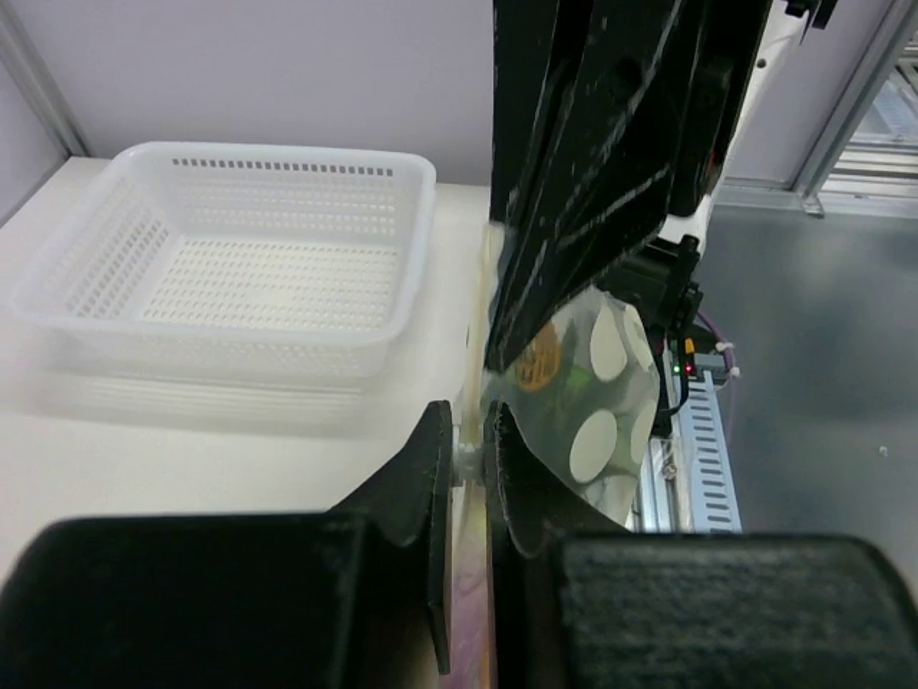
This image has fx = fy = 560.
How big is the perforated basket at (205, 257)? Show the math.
True size ≈ 35.1 cm
Edges: (39, 252), (422, 266)
Apparent size = √((422 - 39)² + (266 - 252)²) = 383 px
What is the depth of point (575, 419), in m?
0.197
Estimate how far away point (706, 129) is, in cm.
15.8
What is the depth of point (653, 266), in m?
0.438
